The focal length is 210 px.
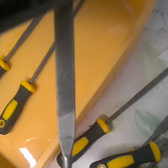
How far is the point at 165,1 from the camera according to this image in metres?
0.227

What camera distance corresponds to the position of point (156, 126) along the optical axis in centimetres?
20.3

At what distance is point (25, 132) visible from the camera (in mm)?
226

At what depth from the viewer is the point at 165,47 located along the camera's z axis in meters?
0.218

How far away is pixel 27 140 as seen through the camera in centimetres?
22.4

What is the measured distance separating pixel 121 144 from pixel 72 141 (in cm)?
13.4

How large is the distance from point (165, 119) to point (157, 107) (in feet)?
0.043

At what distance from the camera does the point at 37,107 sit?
0.752 ft

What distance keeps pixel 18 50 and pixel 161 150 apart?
0.592 feet

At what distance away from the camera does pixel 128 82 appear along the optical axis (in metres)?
0.218

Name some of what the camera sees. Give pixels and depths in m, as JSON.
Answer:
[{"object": "file", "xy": [64, 86], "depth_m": 0.081}]

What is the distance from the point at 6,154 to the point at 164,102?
0.574 ft

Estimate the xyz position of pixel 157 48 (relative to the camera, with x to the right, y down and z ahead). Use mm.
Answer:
(69, -29, 219)

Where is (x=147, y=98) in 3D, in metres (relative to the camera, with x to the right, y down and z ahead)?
(0.060, 0.015, 0.210)

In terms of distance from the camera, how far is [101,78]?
0.156m
